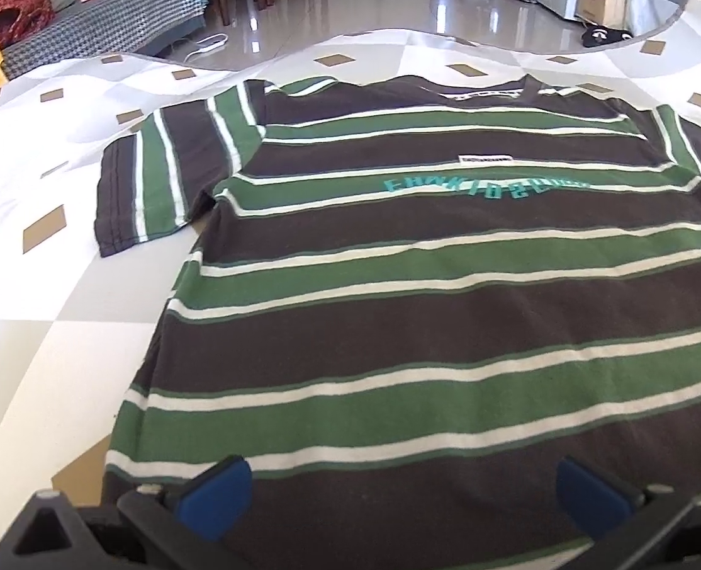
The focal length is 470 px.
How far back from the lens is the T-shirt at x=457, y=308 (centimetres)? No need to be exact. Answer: about 21 centimetres
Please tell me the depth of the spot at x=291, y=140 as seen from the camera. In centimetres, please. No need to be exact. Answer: about 35 centimetres
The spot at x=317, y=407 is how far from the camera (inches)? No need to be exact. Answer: about 7 inches
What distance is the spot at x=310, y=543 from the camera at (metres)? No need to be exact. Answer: about 0.14 metres
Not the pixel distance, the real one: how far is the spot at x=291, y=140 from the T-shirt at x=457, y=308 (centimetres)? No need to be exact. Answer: about 21 centimetres
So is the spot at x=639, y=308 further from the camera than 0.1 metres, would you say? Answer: yes
